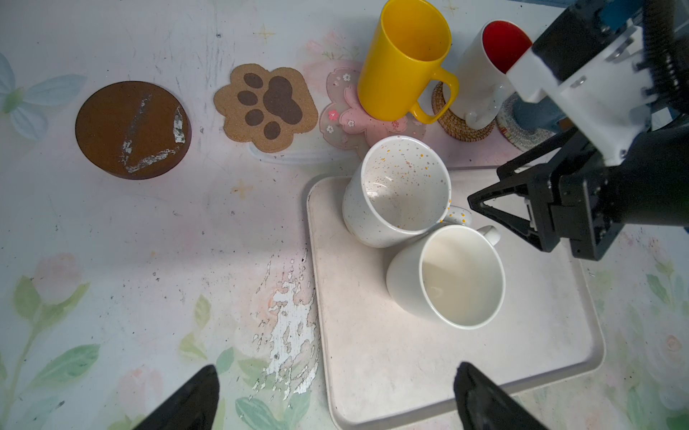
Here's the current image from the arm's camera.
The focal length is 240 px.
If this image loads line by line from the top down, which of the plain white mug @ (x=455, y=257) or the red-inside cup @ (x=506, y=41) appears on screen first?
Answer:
the red-inside cup
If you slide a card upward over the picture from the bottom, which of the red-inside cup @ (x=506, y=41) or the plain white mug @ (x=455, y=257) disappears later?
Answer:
the red-inside cup
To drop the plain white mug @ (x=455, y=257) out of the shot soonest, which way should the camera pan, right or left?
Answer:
left
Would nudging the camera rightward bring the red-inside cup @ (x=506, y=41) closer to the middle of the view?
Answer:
yes
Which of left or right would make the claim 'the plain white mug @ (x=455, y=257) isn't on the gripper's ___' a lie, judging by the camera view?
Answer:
right
